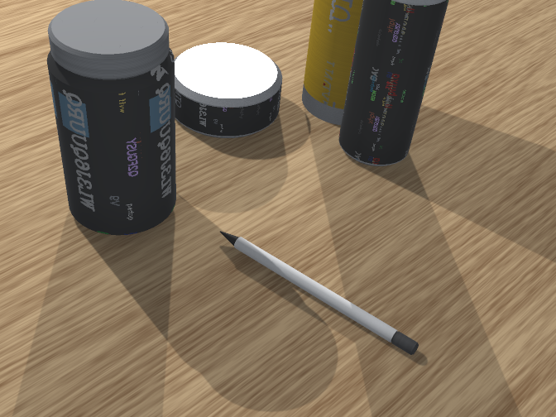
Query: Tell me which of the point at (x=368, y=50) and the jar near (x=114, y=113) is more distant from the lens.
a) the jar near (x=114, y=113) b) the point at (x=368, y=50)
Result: b) the point at (x=368, y=50)
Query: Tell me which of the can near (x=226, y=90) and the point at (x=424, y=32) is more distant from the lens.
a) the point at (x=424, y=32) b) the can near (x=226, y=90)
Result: b) the can near (x=226, y=90)
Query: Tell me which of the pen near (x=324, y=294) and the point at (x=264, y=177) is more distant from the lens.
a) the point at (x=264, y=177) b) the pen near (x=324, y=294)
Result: a) the point at (x=264, y=177)
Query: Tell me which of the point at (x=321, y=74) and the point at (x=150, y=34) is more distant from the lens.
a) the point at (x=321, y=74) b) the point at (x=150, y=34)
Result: a) the point at (x=321, y=74)
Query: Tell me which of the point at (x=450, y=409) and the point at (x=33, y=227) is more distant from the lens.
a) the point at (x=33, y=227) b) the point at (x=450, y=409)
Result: a) the point at (x=33, y=227)
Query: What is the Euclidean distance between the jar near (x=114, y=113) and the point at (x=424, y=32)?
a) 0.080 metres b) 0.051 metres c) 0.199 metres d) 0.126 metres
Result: c) 0.199 metres
